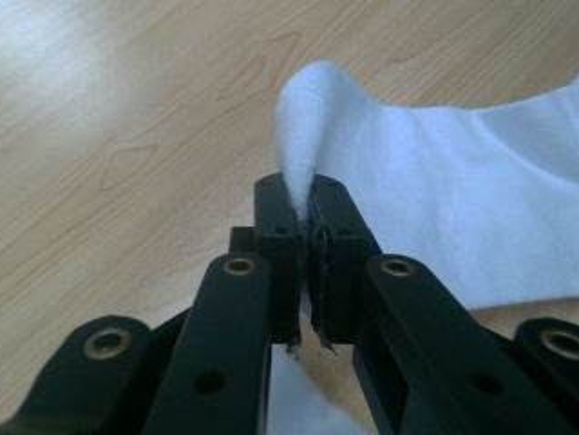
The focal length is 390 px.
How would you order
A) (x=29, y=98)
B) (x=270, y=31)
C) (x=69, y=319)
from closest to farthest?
(x=69, y=319) → (x=29, y=98) → (x=270, y=31)

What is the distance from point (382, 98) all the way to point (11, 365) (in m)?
0.191

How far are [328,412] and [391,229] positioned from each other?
2.81 inches

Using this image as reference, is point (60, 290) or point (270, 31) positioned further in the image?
point (270, 31)

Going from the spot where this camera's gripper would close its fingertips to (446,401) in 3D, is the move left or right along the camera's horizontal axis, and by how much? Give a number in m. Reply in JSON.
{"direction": "right", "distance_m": 0.021}

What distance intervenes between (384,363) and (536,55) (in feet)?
0.671

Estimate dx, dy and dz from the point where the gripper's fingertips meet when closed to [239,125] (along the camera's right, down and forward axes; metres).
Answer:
(-0.023, -0.038, 0.075)

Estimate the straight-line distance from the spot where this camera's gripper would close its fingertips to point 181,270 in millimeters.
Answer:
66

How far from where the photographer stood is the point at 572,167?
0.171 metres

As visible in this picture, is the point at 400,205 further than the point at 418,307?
Yes

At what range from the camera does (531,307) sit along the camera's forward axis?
14.8cm

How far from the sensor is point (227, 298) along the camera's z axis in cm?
6.8

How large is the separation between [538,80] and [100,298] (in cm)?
22.7

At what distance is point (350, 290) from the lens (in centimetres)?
8.6

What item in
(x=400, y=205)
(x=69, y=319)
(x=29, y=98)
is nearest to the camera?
(x=69, y=319)

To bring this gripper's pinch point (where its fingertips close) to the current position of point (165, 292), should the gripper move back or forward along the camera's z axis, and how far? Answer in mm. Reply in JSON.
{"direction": "forward", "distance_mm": 41}

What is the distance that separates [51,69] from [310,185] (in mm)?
162

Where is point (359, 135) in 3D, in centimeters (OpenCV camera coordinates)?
(2.9, -3.5, 16.9)

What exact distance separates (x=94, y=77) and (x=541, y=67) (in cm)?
22.7

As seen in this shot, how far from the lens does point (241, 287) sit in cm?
7.1

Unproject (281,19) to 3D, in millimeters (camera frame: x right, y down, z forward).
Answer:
(-5, -109, 215)

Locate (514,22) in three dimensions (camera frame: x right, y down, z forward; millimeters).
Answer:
(122, -106, 219)

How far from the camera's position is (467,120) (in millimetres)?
182

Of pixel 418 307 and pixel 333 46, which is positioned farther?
pixel 333 46

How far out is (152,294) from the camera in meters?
0.148

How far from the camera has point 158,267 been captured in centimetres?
15.3

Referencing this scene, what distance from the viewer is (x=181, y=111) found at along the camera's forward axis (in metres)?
0.186
